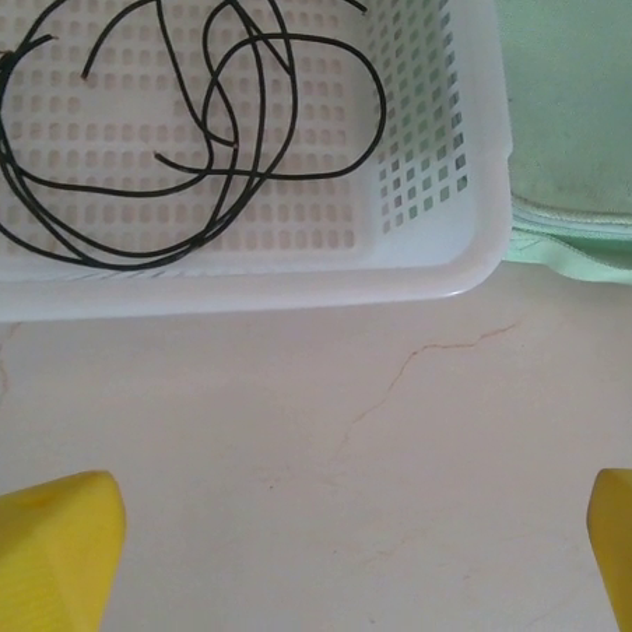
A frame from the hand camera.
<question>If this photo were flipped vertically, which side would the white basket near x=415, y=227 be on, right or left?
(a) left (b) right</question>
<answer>b</answer>
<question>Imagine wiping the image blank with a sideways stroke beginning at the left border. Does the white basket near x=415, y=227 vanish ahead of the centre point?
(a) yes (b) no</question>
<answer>b</answer>
